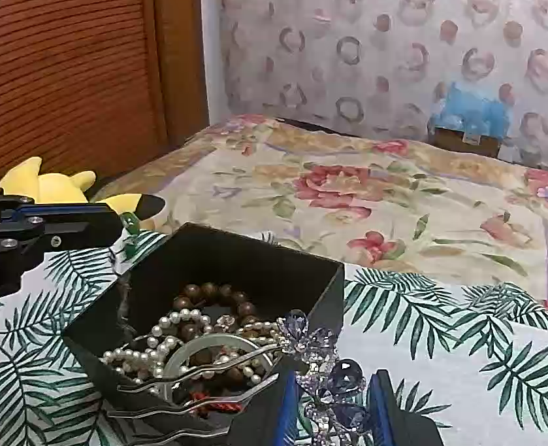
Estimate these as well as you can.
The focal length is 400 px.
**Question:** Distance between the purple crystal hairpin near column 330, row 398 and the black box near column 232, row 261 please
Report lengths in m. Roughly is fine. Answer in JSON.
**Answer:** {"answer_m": 0.18}

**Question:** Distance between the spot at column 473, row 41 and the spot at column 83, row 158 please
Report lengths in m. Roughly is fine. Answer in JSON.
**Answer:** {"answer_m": 1.70}

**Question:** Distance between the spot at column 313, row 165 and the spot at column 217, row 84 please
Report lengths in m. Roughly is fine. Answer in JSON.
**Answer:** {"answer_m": 1.40}

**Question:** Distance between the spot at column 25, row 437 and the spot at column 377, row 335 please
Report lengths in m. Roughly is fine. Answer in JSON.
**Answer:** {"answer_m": 0.26}

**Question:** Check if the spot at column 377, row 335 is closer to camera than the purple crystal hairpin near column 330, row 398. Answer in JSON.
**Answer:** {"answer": false}

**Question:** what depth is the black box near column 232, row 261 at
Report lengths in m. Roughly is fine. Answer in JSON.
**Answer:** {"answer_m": 0.29}

